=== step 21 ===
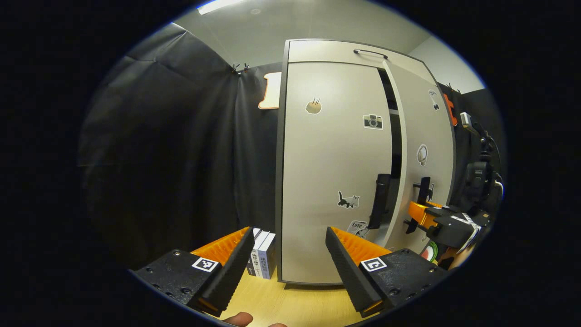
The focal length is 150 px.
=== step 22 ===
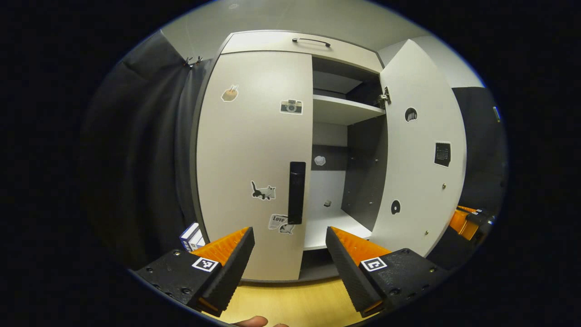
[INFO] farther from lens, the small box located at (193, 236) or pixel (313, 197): Pixel (313, 197)
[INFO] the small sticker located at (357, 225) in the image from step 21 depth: 11.9 in
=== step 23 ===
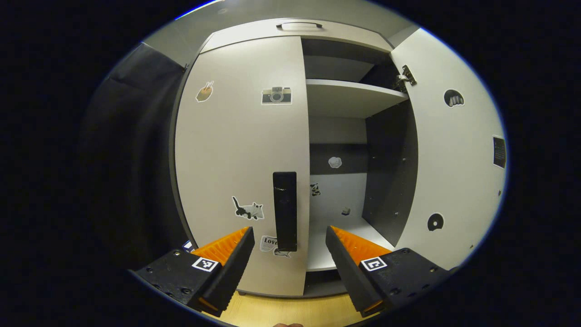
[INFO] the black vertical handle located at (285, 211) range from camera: 7.2 in
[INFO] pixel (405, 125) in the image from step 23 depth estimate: 10.2 in
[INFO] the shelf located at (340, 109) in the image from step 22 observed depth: 15.6 in
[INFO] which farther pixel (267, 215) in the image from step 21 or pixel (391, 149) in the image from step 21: Pixel (267, 215) in the image from step 21
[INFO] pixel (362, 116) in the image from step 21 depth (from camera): 11.3 in
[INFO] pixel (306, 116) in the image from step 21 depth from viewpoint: 12.2 in
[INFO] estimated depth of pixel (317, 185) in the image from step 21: 12.4 in
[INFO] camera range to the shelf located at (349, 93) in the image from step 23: 10.6 in
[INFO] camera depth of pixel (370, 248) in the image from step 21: 3.4 in
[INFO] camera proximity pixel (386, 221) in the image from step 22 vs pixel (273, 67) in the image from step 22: Pixel (273, 67) in the image from step 22
